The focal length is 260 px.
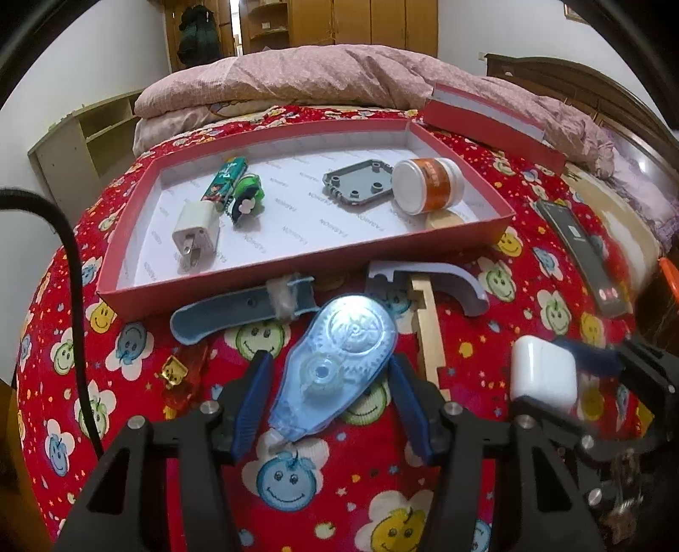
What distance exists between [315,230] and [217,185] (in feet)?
0.319

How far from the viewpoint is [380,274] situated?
5.20 inches

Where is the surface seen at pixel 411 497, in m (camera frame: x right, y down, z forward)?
(0.036, 0.091, 0.084)

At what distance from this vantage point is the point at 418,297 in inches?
5.38

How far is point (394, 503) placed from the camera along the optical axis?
0.082 metres

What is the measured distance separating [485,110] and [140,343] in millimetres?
658

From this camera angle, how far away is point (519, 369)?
0.105 m

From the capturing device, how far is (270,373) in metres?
0.112

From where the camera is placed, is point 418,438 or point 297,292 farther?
point 297,292

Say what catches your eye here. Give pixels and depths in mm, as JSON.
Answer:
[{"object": "red smiley bedspread", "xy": [297, 480], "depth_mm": 90}, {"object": "blue correction-tape dispenser", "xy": [335, 361], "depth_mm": 109}, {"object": "red tray", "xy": [297, 266], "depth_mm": 124}, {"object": "white charger plug", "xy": [197, 236], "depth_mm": 144}, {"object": "wooden strip", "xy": [429, 327], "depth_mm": 122}]

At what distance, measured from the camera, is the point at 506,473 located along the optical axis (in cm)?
5.1

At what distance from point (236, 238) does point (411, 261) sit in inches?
4.56

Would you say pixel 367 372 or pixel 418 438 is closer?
pixel 418 438

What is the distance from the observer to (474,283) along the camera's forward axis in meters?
0.131

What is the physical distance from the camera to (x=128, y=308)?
118 millimetres

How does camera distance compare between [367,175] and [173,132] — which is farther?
[173,132]

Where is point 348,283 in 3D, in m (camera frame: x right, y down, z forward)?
(0.011, -0.004, 0.147)

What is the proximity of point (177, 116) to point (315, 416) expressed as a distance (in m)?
0.809
